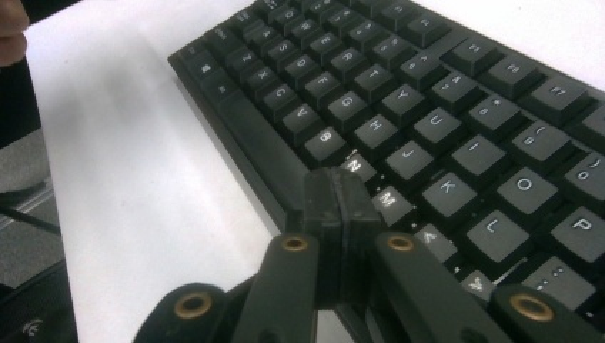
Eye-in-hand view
How far should the jaws open to grab the key at pixel (560, 97), in millimeters? Tell me briefly. -> The key at pixel (560, 97): about 17 mm.
From the keyboard at pixel (356, 85), how far is the space bar at pixel (280, 167), in millimeters? Tell me briefly. -> Around 53 mm.
depth of the space bar at pixel (280, 167)
In millimeters, please. Tell me briefly. -> 132 mm from the camera.
